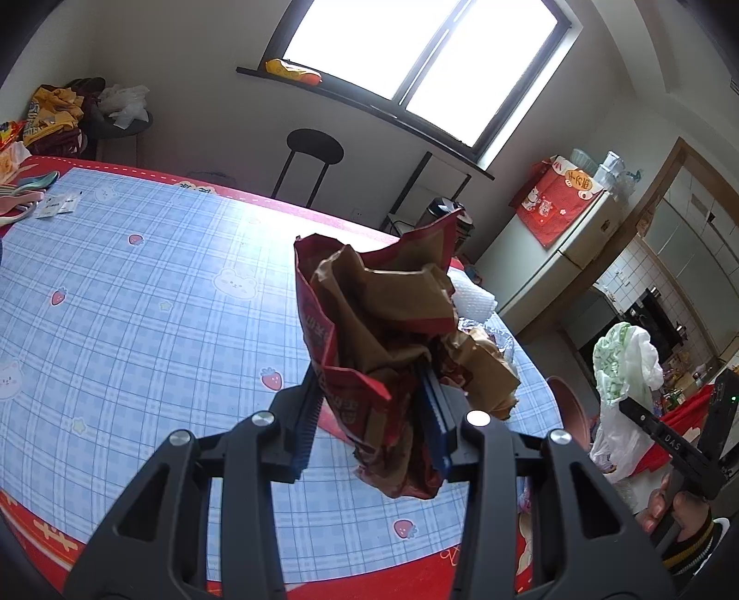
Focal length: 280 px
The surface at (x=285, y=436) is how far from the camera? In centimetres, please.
That's 7.1cm.
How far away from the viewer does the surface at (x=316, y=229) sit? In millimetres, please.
Its depth is about 566mm.
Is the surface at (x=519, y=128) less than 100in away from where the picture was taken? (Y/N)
Y
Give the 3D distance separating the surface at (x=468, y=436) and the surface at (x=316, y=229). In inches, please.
21.4in
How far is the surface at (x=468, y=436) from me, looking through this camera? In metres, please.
That's 0.070m.
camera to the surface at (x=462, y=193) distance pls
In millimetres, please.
Somewhere near 1662mm.
